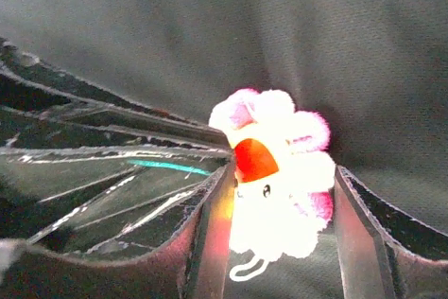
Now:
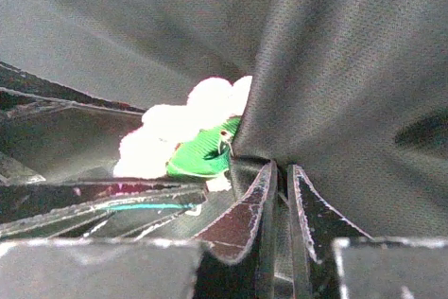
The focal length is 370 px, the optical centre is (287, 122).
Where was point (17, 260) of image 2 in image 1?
on the gripper
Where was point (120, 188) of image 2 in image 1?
moved
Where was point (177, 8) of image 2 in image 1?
[119, 41]
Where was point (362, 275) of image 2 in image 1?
on the gripper
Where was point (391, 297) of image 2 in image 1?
on the gripper
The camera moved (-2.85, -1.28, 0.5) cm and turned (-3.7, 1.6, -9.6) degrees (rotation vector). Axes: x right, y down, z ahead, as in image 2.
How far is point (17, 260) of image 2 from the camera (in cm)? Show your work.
Match in image 1: it moves with the camera, so can't triangulate
Depth ≈ 3.3 cm
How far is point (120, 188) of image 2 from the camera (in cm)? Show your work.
Match in image 1: it moved, so can't triangulate
Depth ≈ 12.9 cm
